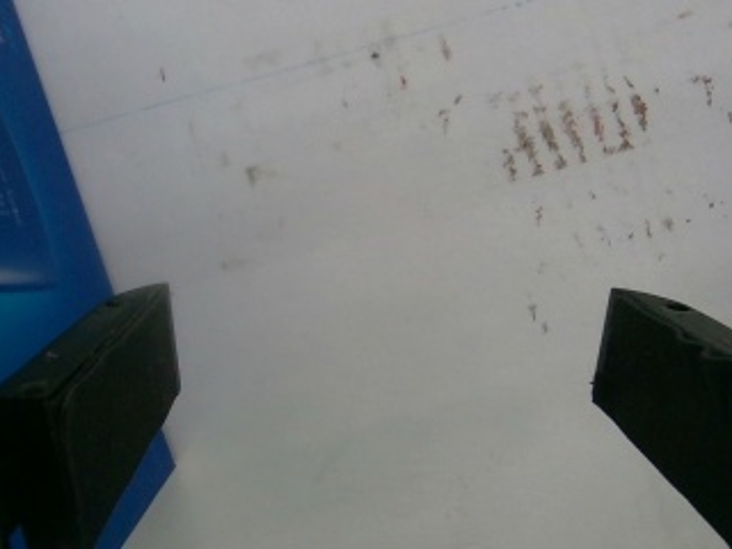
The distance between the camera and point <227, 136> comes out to 21.7 cm.
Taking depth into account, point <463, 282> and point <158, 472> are 15.8 cm apart.
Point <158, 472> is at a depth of 20.4 cm.
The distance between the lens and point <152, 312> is 8.5 cm.
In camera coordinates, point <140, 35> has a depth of 21.1 cm.
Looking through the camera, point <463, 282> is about 23.4 cm away.
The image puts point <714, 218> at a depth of 24.6 cm.
